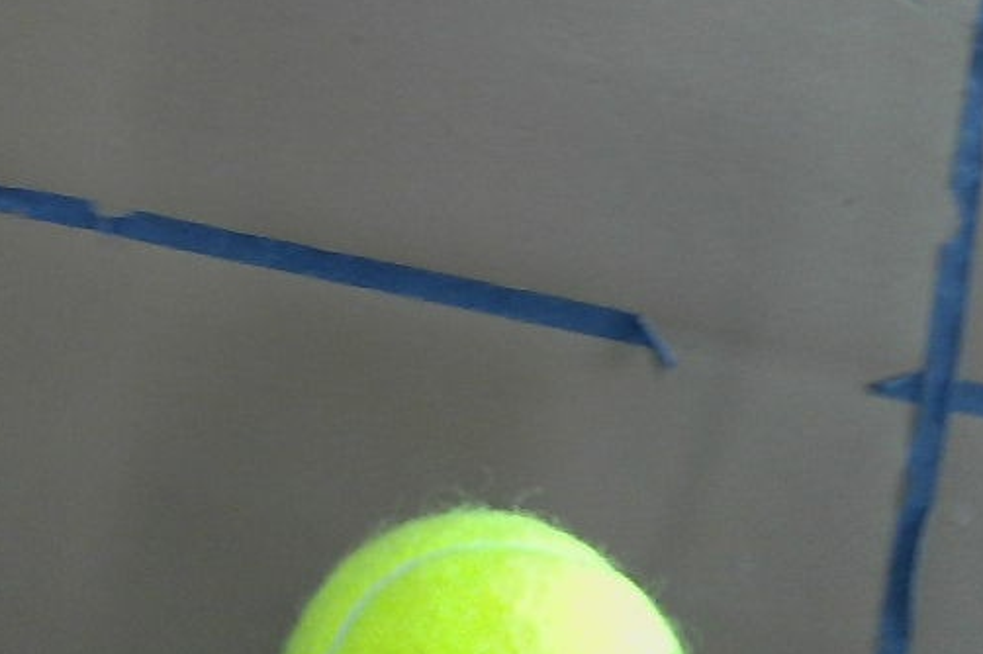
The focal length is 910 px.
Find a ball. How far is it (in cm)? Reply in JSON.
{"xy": [470, 600], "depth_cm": 12.9}
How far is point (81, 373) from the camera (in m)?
0.338
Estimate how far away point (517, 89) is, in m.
0.337
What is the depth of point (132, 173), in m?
0.346
